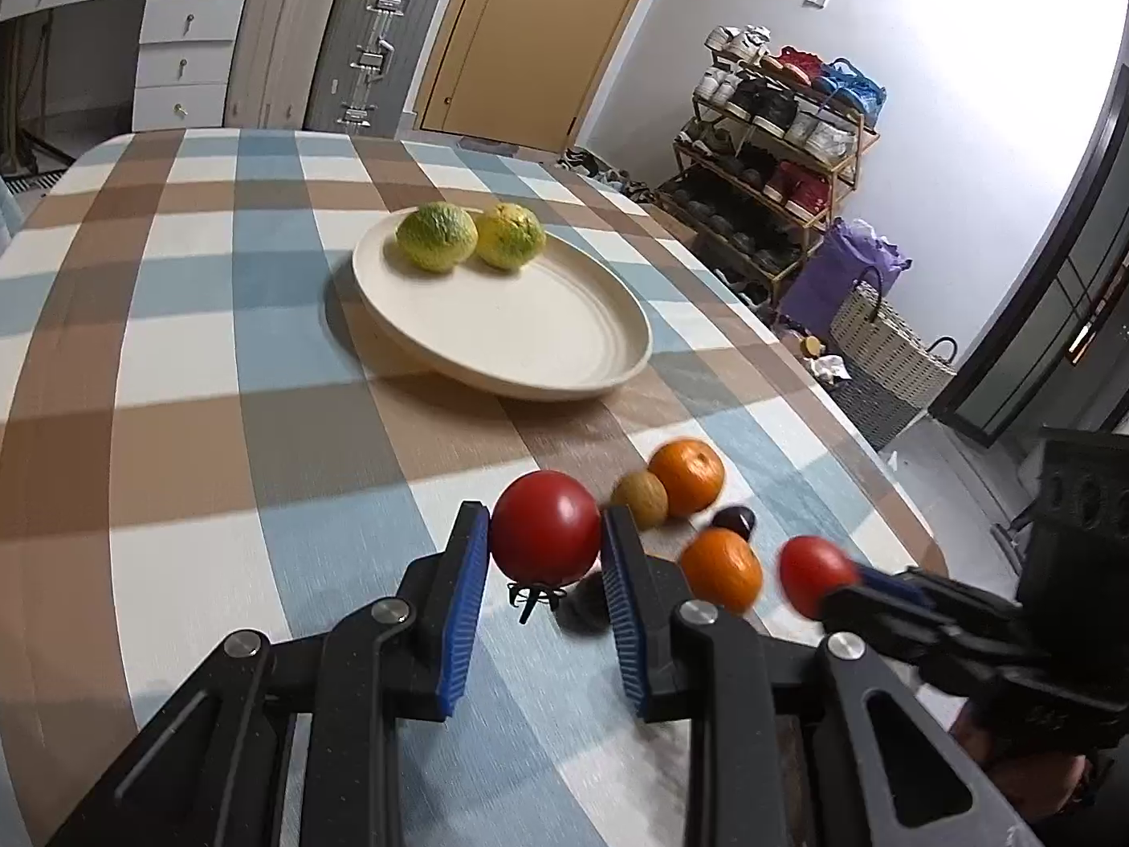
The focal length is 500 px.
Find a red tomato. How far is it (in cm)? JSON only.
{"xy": [546, 538], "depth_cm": 11.6}
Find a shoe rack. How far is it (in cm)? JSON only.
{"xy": [783, 151], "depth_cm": 147.7}
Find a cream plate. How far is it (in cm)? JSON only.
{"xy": [526, 336], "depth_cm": 31.3}
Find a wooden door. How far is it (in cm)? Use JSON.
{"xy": [558, 6], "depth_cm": 189.1}
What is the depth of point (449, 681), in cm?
7.1
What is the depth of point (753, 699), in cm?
5.9
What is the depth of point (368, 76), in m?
1.363
